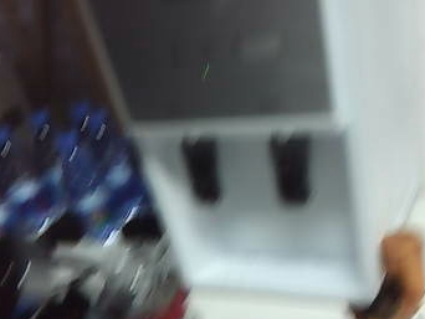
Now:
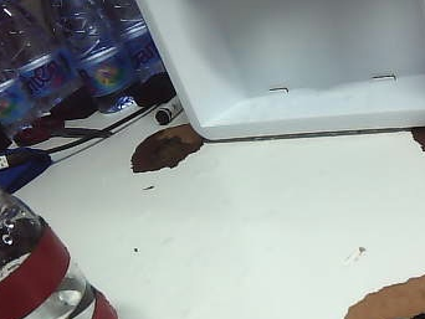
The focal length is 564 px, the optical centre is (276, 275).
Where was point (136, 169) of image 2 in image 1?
hidden
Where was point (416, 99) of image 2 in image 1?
[347, 284]
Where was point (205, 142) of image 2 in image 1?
[192, 289]
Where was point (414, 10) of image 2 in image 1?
[347, 232]
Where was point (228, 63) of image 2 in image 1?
[210, 236]
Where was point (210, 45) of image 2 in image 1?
[199, 225]
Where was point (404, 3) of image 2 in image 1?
[341, 226]
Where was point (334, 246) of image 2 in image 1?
out of view
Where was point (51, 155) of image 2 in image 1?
hidden
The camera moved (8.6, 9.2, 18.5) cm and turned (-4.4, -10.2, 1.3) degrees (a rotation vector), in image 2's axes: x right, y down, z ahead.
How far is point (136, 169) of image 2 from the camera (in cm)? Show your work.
Match in image 1: hidden, so can't triangulate
Depth by eye ≈ 54.7 cm
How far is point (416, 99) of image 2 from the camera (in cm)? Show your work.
Match in image 1: (347, 284)
Lens distortion: small
Without the rotation = (347, 284) rotated by (4.4, 10.2, -1.3) degrees = (452, 237)
Disparity in y = 237 - 99 = 138 px
Pixels from centre = 237 - 275 = -38 px
Depth = (focal length * move down - pixels from centre * move ahead) / disparity = (564 * 9.2 - (-38) * 18.5) / 138 = (5188.8 - (-703)) / 138 = 5891.8 / 138 = 42.7 cm
